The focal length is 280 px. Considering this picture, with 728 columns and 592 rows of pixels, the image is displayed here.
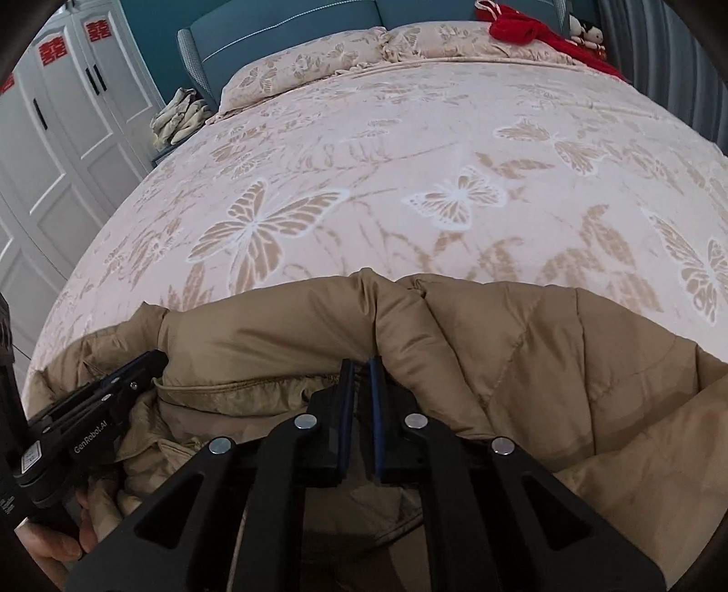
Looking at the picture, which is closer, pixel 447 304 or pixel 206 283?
pixel 447 304

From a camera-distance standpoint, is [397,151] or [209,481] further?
[397,151]

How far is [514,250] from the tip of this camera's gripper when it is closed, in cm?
10.4

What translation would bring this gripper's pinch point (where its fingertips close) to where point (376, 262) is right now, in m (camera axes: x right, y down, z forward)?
(0.006, -0.055, 0.031)

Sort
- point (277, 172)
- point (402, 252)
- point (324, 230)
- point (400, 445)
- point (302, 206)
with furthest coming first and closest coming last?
point (277, 172) > point (302, 206) > point (324, 230) > point (402, 252) > point (400, 445)

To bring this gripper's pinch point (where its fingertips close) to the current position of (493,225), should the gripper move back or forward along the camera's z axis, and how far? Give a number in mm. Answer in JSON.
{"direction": "forward", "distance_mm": 26}

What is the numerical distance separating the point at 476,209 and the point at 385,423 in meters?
0.146

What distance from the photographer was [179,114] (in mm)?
1025

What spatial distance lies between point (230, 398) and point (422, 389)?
88mm

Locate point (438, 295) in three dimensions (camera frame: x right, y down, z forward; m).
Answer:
(0.032, 0.000, 0.118)

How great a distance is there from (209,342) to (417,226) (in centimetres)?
13.7

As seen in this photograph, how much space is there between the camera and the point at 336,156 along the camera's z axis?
0.267 m

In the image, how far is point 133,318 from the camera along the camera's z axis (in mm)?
170

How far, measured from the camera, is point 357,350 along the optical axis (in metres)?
0.117

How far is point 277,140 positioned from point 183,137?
124.5cm

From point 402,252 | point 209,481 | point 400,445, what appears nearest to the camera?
point 209,481

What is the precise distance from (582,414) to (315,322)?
0.365ft

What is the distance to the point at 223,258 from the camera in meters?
0.208

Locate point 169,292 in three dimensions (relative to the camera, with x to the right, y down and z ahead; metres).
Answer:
(-0.172, -0.003, 0.205)

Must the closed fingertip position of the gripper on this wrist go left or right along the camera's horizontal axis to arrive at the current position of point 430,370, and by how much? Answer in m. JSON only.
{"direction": "right", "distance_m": 0.023}

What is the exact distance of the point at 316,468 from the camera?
61 mm

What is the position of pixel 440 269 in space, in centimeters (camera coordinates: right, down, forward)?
(4.0, -1.4, 14.5)

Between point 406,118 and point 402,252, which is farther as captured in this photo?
point 406,118

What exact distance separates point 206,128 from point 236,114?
0.529ft

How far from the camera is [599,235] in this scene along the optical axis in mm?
129

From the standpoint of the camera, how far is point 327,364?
0.383 ft

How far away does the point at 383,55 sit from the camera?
66.5 centimetres
